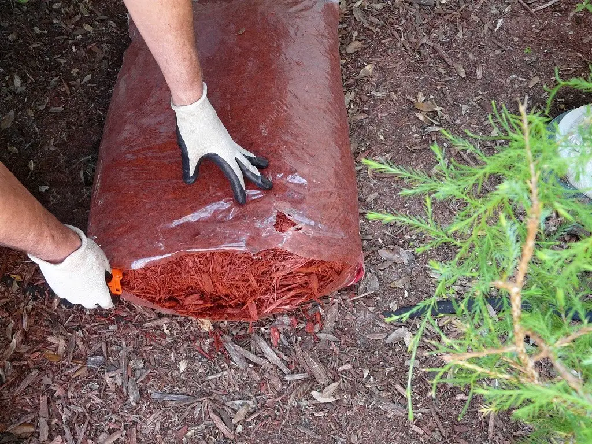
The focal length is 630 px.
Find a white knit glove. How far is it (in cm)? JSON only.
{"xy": [214, 147], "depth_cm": 100.8}
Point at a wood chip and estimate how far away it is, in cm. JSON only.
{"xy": [124, 367], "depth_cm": 117.6}
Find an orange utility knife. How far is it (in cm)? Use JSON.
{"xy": [114, 284], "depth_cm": 107.2}
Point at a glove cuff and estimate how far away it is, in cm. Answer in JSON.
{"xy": [71, 259], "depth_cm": 100.0}
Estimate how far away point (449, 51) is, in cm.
143.1
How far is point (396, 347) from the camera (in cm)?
119.6
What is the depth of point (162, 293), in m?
1.113
